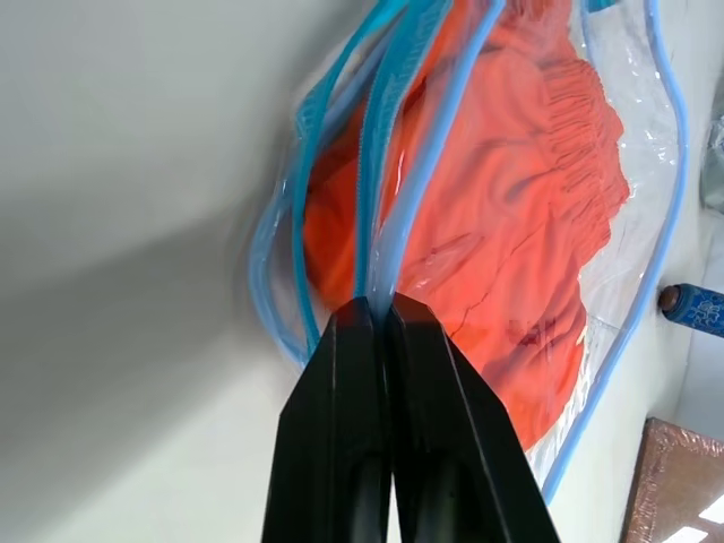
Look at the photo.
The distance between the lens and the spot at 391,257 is 3.6 in.
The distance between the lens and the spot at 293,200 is 4.6 in.
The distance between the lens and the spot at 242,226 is 4.6 in.
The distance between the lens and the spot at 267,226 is 4.6 in.
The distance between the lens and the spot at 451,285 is 5.5 in.
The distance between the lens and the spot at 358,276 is 3.6 in.
